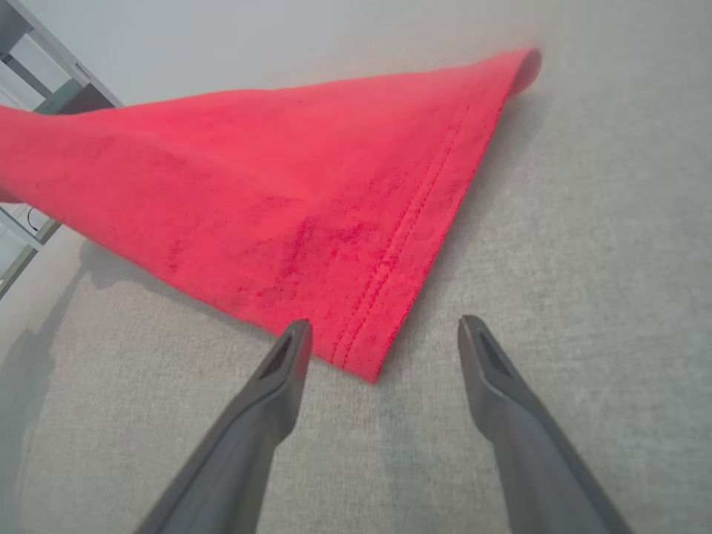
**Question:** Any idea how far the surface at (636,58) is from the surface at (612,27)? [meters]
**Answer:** Roughly 0.039 meters

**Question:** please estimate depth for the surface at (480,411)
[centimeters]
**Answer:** Roughly 8.2 centimeters

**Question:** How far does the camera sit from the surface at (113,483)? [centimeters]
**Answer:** Roughly 18.4 centimeters

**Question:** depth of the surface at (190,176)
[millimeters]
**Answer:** Roughly 220 millimeters

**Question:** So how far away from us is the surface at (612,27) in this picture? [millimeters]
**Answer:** Roughly 188 millimeters

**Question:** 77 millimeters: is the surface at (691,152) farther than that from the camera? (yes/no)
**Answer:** Yes

